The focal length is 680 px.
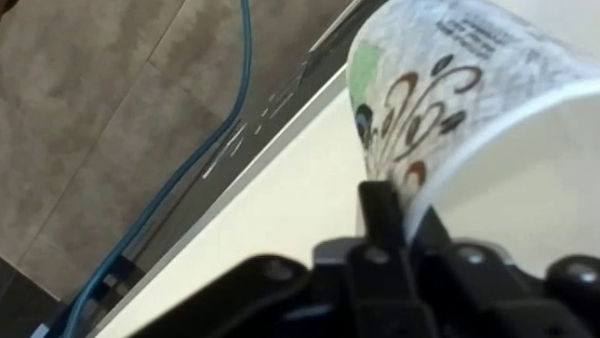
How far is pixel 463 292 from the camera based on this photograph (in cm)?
11.8

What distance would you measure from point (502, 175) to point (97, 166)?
1639 mm

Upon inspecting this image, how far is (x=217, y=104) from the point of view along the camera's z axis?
4.805 feet

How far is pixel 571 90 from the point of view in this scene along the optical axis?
5.45 inches

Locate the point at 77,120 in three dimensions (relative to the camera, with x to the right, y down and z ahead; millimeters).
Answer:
(-549, -120, 1659)

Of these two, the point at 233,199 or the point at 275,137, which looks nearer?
the point at 275,137

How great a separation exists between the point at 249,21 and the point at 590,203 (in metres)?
1.142

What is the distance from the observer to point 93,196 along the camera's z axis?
1.834 meters

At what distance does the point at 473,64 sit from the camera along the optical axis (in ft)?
0.534

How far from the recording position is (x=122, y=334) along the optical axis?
55.6 cm

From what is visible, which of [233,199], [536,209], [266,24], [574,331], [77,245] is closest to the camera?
[574,331]

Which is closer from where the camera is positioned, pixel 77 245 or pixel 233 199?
pixel 233 199

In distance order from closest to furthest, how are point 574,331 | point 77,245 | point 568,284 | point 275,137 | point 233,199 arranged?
point 574,331 → point 568,284 → point 275,137 → point 233,199 → point 77,245

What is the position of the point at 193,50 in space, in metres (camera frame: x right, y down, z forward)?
(-0.219, -0.244, 1.390)

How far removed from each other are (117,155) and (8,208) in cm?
56.2

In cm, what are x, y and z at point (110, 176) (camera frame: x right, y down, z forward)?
(-49.3, 1.9, 175.4)

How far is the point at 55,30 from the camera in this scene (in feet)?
4.882

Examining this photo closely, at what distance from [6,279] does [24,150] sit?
27.76 inches

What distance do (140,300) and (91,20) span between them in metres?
1.072

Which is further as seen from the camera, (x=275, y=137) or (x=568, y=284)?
(x=275, y=137)

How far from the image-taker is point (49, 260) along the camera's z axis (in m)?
2.132

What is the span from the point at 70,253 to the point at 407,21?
6.631ft

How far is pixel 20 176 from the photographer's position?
1900 mm
